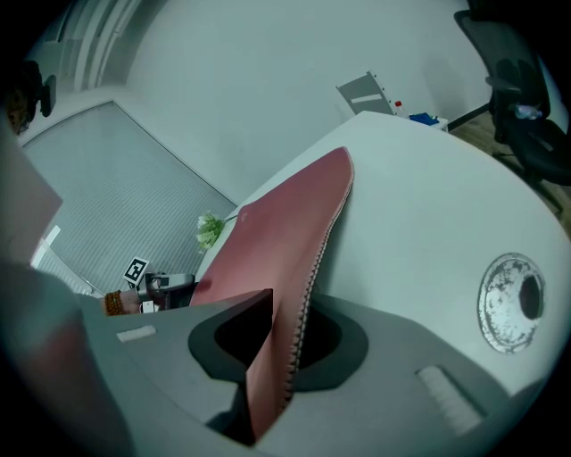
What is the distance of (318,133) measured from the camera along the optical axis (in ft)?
3.070

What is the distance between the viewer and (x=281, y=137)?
953 mm

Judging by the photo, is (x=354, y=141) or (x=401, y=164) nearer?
(x=401, y=164)

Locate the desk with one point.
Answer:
[419,206]

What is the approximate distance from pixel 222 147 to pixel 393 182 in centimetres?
116.7

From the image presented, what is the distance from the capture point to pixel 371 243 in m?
0.121

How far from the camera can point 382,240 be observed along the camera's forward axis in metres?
0.114

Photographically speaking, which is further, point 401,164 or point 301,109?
point 301,109

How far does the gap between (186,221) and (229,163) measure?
0.577 m

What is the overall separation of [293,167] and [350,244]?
0.342 meters

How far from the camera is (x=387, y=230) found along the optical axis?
0.114 meters

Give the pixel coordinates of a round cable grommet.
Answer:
[508,303]

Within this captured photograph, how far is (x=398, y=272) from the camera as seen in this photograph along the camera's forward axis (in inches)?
3.48

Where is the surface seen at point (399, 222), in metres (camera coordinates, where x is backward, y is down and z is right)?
(-0.109, -0.001, 0.113)

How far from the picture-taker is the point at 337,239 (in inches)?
6.07

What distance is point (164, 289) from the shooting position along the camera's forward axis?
0.218 metres

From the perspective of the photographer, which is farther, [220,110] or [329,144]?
[220,110]

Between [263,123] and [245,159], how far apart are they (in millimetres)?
315

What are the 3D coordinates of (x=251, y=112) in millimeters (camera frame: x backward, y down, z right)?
(-822, -825, -243)
